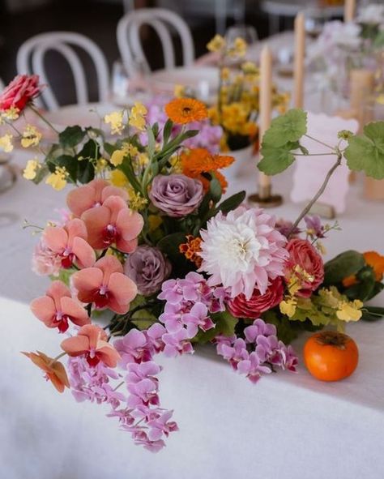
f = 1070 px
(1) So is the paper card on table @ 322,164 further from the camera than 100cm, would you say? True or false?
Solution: True
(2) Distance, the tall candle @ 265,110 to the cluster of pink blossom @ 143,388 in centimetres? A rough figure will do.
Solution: ~70cm
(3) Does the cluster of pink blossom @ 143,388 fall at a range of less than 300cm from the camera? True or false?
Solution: True
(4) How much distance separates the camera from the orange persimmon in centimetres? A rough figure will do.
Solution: ~157cm
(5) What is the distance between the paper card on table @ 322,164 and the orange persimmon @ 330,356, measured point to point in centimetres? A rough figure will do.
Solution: ~56cm
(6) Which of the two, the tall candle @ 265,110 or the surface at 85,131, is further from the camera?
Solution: The tall candle @ 265,110
